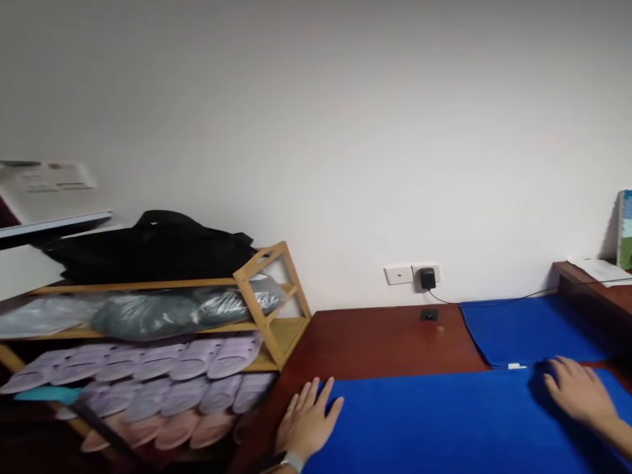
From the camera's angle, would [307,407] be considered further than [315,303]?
No

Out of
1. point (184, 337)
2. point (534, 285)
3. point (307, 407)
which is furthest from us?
point (184, 337)

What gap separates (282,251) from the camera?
798mm

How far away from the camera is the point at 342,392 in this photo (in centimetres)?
65.6

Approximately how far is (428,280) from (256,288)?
0.473 m

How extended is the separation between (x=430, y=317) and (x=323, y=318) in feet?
1.171

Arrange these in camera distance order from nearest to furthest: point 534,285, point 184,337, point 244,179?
point 534,285, point 184,337, point 244,179

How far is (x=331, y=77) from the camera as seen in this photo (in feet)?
3.663

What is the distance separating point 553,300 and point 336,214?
840mm

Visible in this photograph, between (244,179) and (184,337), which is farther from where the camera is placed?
(244,179)

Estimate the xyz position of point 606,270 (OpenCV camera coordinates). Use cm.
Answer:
(81.2, 13.6, 52.1)

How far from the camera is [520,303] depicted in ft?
2.217

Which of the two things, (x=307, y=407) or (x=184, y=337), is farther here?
(x=184, y=337)

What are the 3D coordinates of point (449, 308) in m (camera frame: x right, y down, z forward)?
(0.425, 0.314, 0.768)

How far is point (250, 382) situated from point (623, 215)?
1.287 m

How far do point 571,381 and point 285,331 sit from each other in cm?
73.8

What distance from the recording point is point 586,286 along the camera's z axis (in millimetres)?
510

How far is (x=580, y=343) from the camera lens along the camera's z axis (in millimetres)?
485

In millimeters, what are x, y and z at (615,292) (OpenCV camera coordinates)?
(754, 198, 465)

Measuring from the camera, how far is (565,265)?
1.989 ft

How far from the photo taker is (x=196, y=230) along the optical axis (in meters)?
0.763

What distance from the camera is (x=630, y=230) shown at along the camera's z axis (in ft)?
1.590

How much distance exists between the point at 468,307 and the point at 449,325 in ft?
0.358
